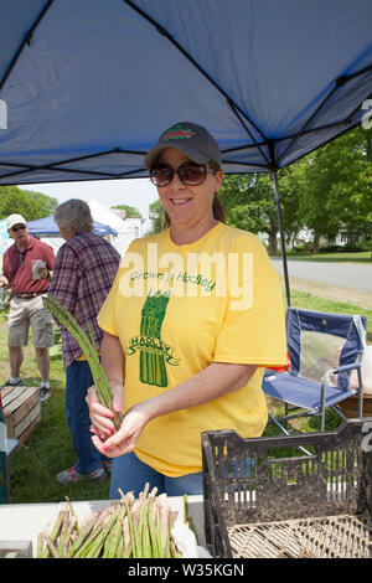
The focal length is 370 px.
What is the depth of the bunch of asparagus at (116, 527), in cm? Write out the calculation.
Endpoints: (37, 542), (175, 543)
True span ≈ 35.8 cm
Span in the image = √((175 - 37)² + (543 - 542)²) = 138 px
Depth = focal length × true span / span in the image = 370 × 35.8 / 138 = 96.0 cm
